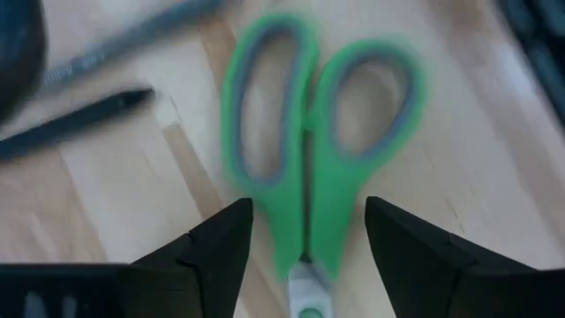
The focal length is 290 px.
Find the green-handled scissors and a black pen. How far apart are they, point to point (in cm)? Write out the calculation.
Green-handled scissors: at (342, 169), depth ≈ 9.0 cm
Black pen: at (116, 105), depth ≈ 10.1 cm
Difference across the image ≈ 8.1 cm
Depth difference = 10.1 - 9.0 = 1.1 cm
Total distance = √(difference across the image² + depth difference²) = √(8.1² + 1.1²) = 8.2 cm
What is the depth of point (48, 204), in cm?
10.4
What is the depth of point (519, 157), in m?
0.098
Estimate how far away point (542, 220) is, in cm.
9.9
